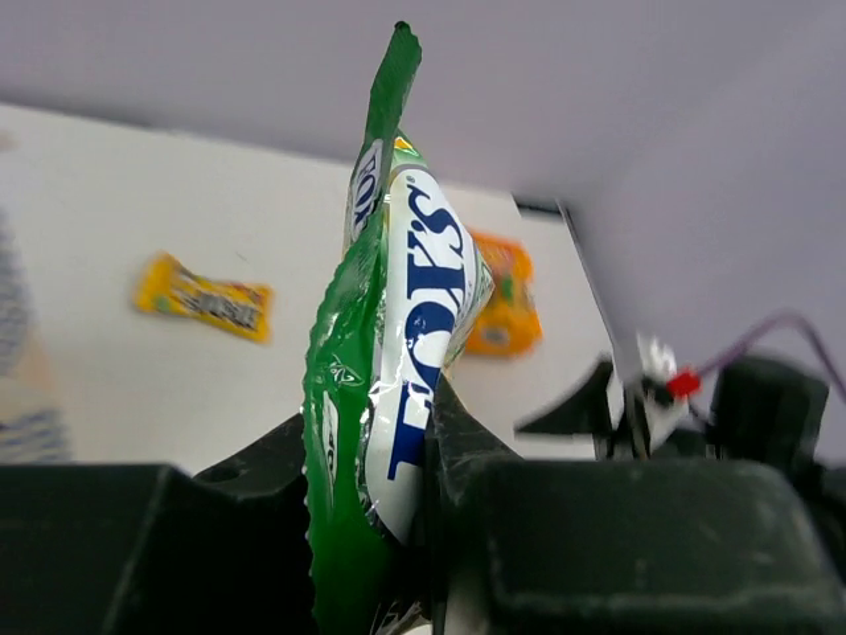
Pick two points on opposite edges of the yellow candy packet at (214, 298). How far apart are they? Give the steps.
Physical size ≈ 13.1 cm
Edge pixels: (142, 279), (268, 312)
Size in the image = √((268 - 142)² + (312 - 279)²) = 130 px
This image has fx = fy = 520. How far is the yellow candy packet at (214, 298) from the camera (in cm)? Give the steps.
Depth = focal length × physical size / size in the image = 520 × 13.1 / 130 = 52.4 cm
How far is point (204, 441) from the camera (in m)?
0.502
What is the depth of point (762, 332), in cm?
70.9
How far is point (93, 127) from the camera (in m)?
0.585
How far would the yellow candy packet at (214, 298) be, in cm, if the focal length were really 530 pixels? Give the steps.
Depth = focal length × physical size / size in the image = 530 × 13.1 / 130 = 53.4 cm
